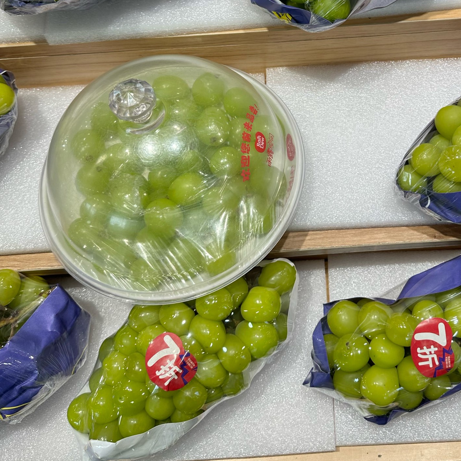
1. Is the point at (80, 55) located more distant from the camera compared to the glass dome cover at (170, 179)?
yes
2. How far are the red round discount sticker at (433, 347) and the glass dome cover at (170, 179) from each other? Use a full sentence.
A straight line from the red round discount sticker at (433, 347) to the glass dome cover at (170, 179) would be 248 millimeters long.
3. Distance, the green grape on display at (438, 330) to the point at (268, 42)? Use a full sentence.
The straight-line distance between the green grape on display at (438, 330) and the point at (268, 42) is 323 millimeters.
